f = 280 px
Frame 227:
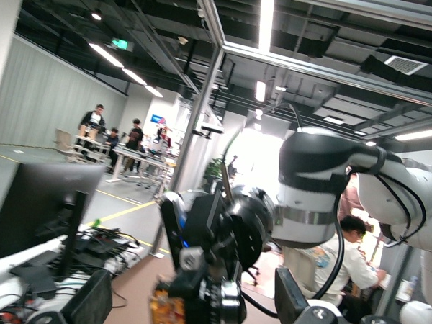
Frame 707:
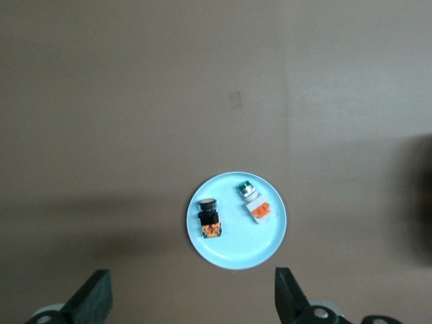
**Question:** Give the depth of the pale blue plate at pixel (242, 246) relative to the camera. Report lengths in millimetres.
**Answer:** approx. 528 mm

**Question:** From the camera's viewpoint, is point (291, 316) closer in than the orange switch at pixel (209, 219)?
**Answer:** yes

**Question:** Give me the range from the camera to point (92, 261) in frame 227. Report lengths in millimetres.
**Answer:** approx. 1121 mm

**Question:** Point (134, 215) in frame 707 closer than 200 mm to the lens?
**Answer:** no

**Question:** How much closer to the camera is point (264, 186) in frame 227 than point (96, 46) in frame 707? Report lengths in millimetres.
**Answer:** 123 mm

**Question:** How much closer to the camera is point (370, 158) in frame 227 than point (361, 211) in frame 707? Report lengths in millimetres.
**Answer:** 134 mm

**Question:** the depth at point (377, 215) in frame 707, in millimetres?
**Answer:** approx. 525 mm

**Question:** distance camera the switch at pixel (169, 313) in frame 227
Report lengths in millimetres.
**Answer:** approx. 239 mm

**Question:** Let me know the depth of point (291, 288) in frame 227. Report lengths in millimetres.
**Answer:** approx. 124 mm

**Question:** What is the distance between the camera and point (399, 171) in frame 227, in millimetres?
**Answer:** approx. 423 mm

